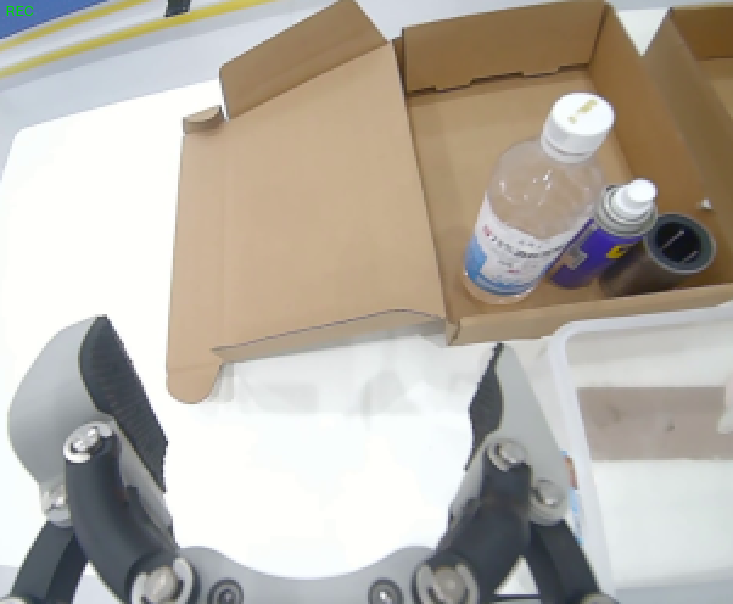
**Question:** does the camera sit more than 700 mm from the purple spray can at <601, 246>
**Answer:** nope

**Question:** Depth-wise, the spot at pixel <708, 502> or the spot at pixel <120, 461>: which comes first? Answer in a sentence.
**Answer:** The spot at pixel <120, 461> is nearer.

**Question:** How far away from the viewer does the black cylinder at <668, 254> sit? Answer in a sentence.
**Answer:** The camera is 312 mm from the black cylinder at <668, 254>.

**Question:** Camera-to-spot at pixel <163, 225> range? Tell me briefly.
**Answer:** Looks like 424 mm.

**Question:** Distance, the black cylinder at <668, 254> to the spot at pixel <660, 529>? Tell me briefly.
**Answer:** Looks like 213 mm.

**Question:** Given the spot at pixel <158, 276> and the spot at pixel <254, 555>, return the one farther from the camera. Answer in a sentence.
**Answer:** It's the spot at pixel <158, 276>.

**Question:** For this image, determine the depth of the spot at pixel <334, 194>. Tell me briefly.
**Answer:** Depth: 367 mm.

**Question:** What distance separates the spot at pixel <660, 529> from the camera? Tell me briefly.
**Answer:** 290 mm or so.

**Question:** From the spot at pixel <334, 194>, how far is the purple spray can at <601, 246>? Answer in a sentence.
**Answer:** I'd say 223 mm.

